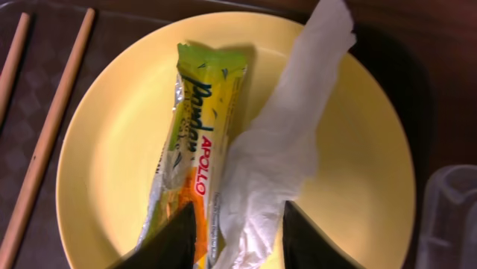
i need the depth for the wooden chopstick at (22,211)
In cm, please. Number only.
14.3

Which way should I jog the tool to line it up with the wooden chopstick at (22,211), left or right?
left

